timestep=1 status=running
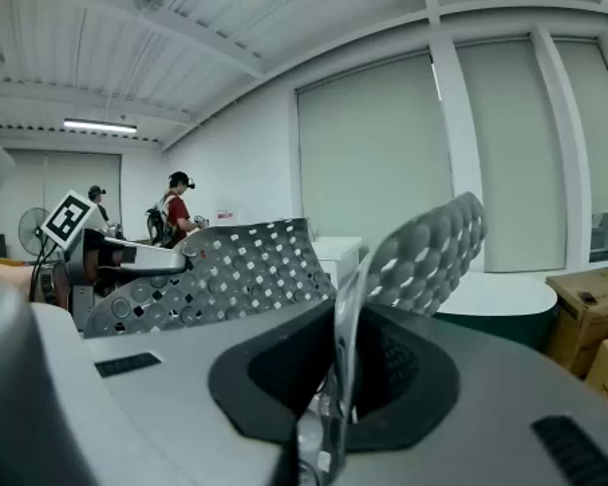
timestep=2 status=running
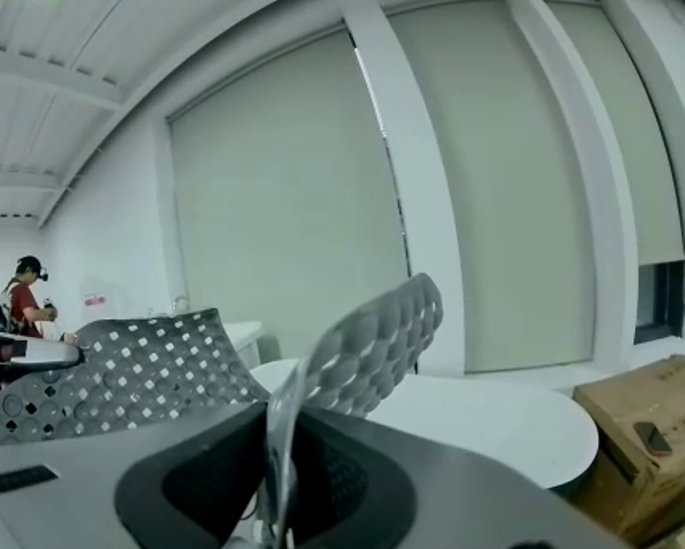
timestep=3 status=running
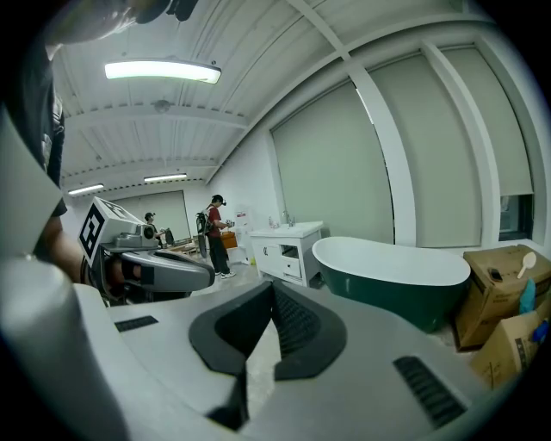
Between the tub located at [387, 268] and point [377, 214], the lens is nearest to the tub located at [387, 268].
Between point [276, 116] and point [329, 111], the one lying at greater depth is point [276, 116].
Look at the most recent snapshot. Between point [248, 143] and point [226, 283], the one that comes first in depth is point [226, 283].
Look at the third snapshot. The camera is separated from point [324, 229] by 6 ft.
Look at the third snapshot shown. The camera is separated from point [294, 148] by 6 ft.
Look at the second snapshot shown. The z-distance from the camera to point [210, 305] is 5 ft.
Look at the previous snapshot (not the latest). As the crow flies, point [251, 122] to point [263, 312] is 4 ft.
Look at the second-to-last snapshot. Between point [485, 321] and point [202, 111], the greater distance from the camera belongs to point [202, 111].
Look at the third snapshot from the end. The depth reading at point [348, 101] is 6 ft.
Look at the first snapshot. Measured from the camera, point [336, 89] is 6 ft away.
